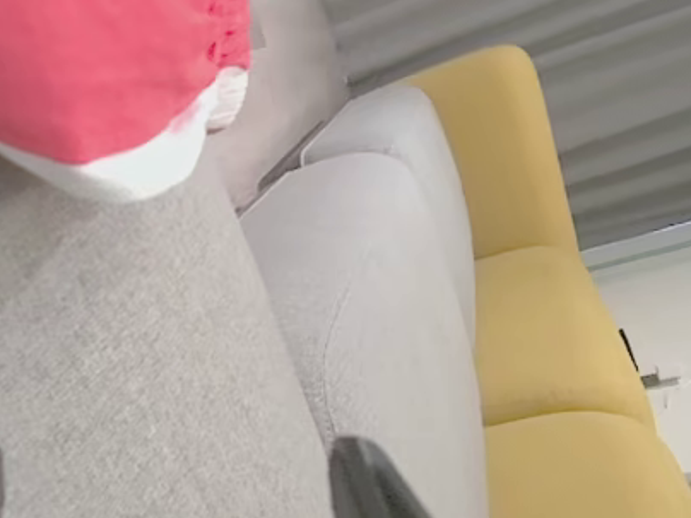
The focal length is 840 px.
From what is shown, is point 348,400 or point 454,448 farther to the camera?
point 454,448

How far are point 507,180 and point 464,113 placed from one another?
0.254 meters

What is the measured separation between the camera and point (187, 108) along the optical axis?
0.189 metres

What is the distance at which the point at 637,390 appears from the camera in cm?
187.7

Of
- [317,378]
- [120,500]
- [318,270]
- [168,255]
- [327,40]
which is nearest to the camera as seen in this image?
[120,500]

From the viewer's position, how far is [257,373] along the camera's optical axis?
364 millimetres

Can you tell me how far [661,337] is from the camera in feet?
8.923

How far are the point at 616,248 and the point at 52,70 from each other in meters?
3.724

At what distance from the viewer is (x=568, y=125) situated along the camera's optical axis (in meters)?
3.697

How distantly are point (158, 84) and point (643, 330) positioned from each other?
9.207 feet

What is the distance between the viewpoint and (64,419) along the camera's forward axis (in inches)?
7.86

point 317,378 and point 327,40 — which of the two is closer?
point 317,378

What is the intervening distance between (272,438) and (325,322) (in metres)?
0.371

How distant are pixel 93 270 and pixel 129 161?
0.268 ft

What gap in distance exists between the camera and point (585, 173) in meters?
3.746

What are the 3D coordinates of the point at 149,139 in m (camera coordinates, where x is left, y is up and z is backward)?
(0.040, 0.025, -0.173)

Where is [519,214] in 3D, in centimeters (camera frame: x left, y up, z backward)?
(-53.6, 12.9, -290.4)

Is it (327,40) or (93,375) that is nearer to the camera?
(93,375)

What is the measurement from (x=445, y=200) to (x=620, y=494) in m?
0.848

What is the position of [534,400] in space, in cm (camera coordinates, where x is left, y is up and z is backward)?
(-38.1, -29.6, -180.8)

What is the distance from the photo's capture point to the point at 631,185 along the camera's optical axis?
147.41 inches

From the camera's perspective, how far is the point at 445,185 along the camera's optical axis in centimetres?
219.3

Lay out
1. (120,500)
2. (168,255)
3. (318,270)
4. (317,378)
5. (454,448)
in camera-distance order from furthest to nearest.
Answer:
(454,448)
(318,270)
(317,378)
(168,255)
(120,500)
